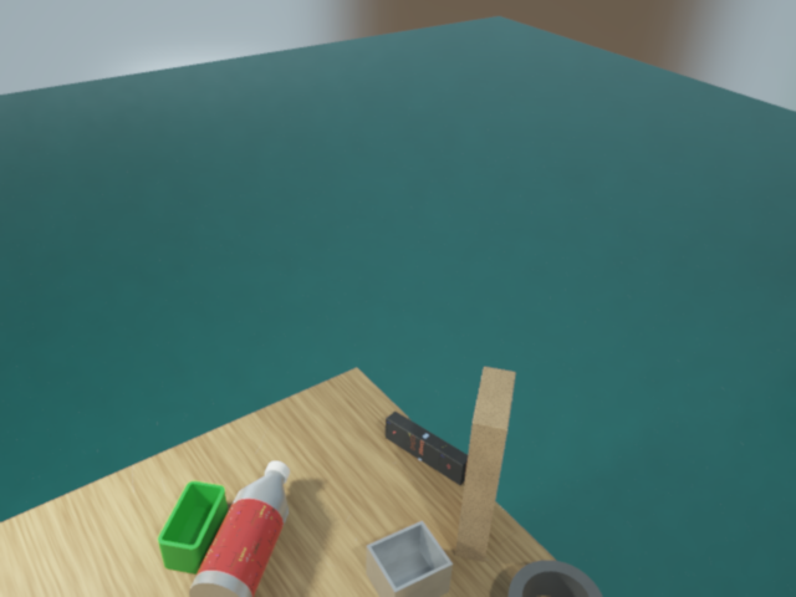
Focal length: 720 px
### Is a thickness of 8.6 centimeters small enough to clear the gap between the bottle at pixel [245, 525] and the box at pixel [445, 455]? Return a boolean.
true

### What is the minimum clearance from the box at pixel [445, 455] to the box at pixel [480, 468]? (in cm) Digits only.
1.9

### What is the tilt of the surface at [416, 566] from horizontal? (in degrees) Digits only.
0

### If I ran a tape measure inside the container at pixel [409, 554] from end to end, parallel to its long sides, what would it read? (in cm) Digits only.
6.8

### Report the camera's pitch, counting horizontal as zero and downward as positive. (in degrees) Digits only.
35

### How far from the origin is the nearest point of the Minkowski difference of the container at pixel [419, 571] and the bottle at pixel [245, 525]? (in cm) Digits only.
11.0

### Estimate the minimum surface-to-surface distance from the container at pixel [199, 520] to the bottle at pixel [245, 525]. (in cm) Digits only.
1.1

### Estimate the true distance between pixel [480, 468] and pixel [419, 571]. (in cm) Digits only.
17.0

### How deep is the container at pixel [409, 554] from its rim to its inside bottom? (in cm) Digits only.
5.0

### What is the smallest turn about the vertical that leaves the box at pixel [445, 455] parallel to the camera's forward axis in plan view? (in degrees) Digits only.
52

